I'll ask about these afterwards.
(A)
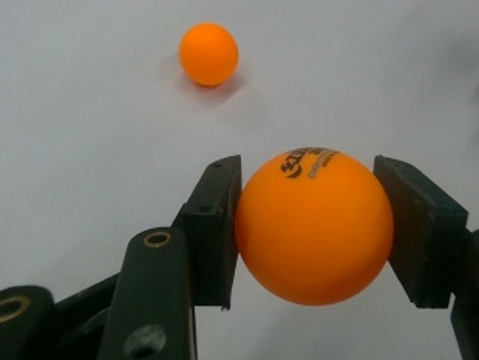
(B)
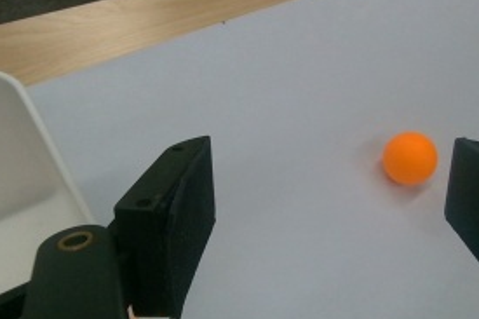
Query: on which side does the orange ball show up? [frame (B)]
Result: right
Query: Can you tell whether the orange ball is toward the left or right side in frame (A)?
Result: right
